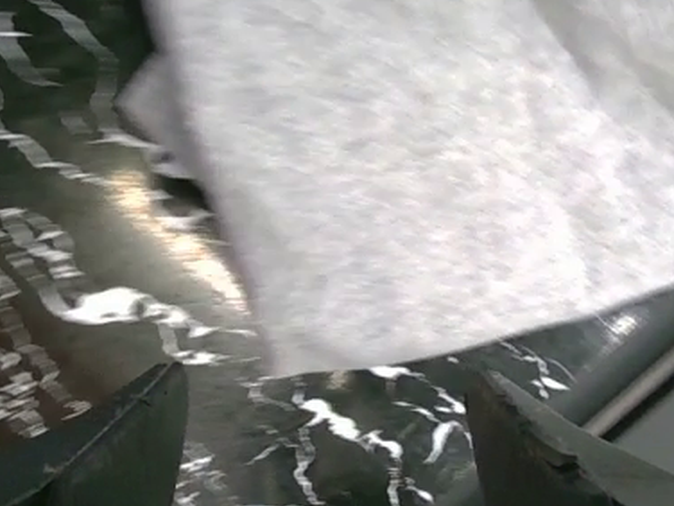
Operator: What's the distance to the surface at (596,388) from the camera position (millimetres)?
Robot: 326 mm.
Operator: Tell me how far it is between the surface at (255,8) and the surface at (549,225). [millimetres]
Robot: Close to 134 mm.
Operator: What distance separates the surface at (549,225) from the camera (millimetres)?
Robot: 269 mm from the camera.
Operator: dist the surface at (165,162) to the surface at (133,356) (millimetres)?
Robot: It comes to 80 mm.
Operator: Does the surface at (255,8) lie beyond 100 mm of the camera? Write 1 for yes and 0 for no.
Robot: 1
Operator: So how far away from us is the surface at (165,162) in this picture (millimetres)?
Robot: Maybe 261 mm.
